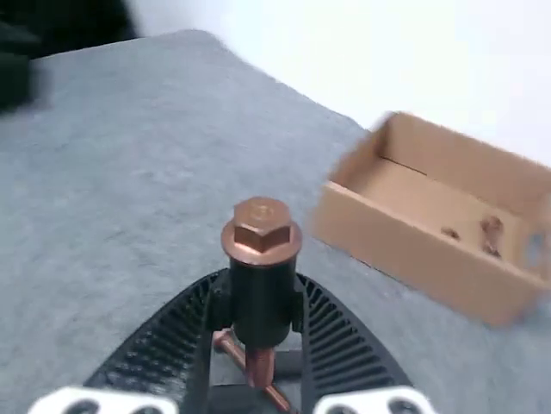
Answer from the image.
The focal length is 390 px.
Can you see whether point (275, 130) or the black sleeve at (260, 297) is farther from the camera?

Point (275, 130)

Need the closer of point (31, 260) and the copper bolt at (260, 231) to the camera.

The copper bolt at (260, 231)

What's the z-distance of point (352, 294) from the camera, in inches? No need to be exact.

13 inches

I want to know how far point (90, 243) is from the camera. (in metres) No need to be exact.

0.34 metres

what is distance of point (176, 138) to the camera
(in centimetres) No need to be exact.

46 centimetres

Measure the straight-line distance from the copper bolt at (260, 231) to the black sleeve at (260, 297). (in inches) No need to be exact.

1 inch

